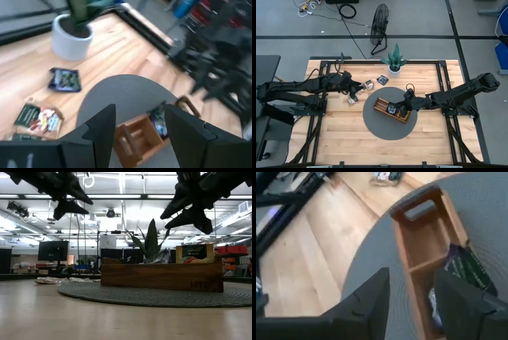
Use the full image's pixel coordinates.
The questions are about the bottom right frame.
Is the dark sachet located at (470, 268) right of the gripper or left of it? right
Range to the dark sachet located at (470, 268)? around 17.7 centimetres
